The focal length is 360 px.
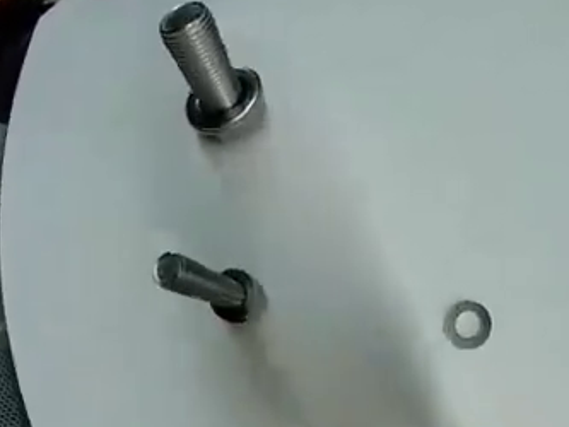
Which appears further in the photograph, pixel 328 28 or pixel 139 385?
pixel 328 28

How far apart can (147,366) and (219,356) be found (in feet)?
0.13

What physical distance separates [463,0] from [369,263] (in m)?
0.19

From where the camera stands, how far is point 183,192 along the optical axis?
0.17 meters

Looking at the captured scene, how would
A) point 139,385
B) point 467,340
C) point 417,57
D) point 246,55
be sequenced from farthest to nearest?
point 246,55
point 417,57
point 139,385
point 467,340

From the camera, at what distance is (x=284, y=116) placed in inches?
7.01

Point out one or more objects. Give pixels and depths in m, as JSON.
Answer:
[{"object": "larger threaded stud", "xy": [207, 60], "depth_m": 0.131}]

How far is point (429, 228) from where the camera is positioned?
0.14 m

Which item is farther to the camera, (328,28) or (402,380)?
(328,28)

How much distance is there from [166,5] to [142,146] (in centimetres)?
13.8

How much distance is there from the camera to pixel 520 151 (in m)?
0.15

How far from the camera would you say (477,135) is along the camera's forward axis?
15.6cm

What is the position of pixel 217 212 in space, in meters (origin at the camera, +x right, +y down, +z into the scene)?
(-0.031, -0.001, 0.167)

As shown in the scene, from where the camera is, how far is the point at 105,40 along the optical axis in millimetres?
247

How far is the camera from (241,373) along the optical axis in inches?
5.53

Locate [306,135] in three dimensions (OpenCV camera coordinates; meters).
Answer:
(0.010, -0.038, 0.172)

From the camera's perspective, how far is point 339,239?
15.1cm

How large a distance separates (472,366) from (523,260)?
0.05 meters
